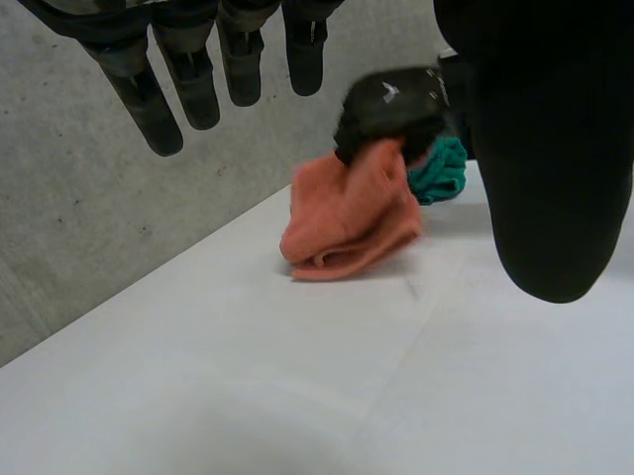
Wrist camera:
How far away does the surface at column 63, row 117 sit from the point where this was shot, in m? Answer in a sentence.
The range from the camera to the surface at column 63, row 117 is 0.601 metres.
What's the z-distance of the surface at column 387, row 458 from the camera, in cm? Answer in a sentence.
From the viewpoint of this photo, the surface at column 387, row 458 is 26.0 centimetres away.
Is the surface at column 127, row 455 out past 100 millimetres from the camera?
Yes
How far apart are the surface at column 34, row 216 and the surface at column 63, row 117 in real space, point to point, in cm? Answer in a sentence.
Measured point to point, the surface at column 34, row 216 and the surface at column 63, row 117 are 16.1 centimetres apart.
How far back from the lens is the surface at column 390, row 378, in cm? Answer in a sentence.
The surface at column 390, row 378 sits 32.3 centimetres from the camera.
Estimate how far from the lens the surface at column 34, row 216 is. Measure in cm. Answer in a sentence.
The surface at column 34, row 216 sits 57.9 centimetres from the camera.
